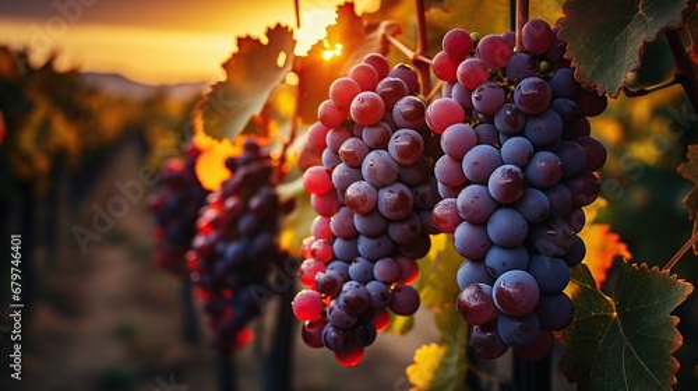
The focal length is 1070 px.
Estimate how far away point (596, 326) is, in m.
0.543
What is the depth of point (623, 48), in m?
0.510
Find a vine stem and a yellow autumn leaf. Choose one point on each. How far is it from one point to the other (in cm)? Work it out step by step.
Vine stem: pixel (648, 88), depth ≈ 54.8 cm
Yellow autumn leaf: pixel (212, 158), depth ≈ 98.5 cm
Offset in the image plane ≈ 28.0 cm
Depth offset = 98.5 - 54.8 = 43.7 cm
Distance = √(offset in the image plane² + depth offset²) = √(28.0² + 43.7²) = 51.9 cm
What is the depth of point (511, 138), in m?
0.502
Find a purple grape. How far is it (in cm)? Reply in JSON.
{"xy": [515, 292], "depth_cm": 47.9}
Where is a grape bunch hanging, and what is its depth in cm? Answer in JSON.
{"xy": [513, 182], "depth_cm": 48.8}
